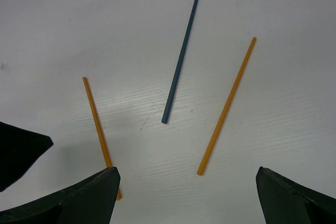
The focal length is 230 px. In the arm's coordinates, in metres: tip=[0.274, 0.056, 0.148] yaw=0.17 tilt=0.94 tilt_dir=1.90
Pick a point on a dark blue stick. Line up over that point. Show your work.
Dark blue stick: pixel (179, 64)
Going straight down, the gripper lands at: (213, 163)
Offset right in the image ~ -0.043 m
Offset up in the image ~ 0.131 m
Image right, in the arm's axes = (cos(yaw), sin(yaw)) = (cos(0.17), sin(0.17)) = (0.986, 0.169)
Image up, in the arm's axes = (-sin(yaw), cos(yaw)) = (-0.169, 0.986)
Move = offset right * image right + offset up * image up = -0.043 * (0.986, 0.169) + 0.131 * (-0.169, 0.986) = (-0.065, 0.122) m
Target = tip + move = (0.274, 0.056) + (-0.065, 0.122) = (0.209, 0.178) m
Distance to move = sqrt((-0.065)**2 + 0.122**2) = 0.138 m
Lined up already (within 0.02 m)? 0.138 >= 0.02, so no
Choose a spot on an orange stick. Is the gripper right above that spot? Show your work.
Orange stick: pixel (100, 132)
Going straight down, the gripper lands at: (213, 163)
Offset right in the image ~ -0.160 m
Offset up in the image ~ 0.044 m
Image right, in the arm's axes = (cos(yaw), sin(yaw)) = (cos(0.17), sin(0.17)) = (0.986, 0.169)
Image up, in the arm's axes = (-sin(yaw), cos(yaw)) = (-0.169, 0.986)
Move = offset right * image right + offset up * image up = -0.160 * (0.986, 0.169) + 0.044 * (-0.169, 0.986) = (-0.165, 0.016) m
Target = tip + move = (0.274, 0.056) + (-0.165, 0.016) = (0.109, 0.072) m
Distance to move = sqrt((-0.165)**2 + 0.016**2) = 0.166 m
Lined up (within 0.02 m)? 0.166 >= 0.02, so no
